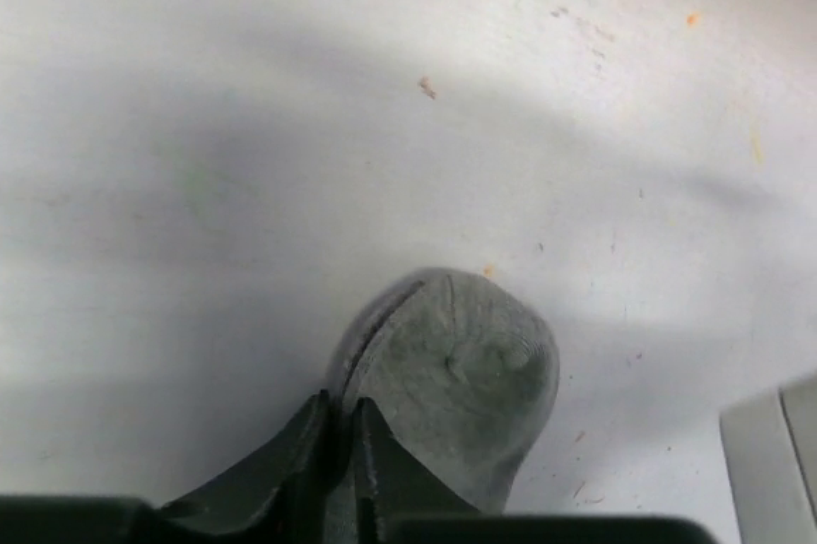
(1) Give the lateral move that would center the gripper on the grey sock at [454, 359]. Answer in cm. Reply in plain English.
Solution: Should be 3.3 centimetres to the right.
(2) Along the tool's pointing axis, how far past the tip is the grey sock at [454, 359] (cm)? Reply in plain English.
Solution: The grey sock at [454, 359]: 2.2 centimetres.
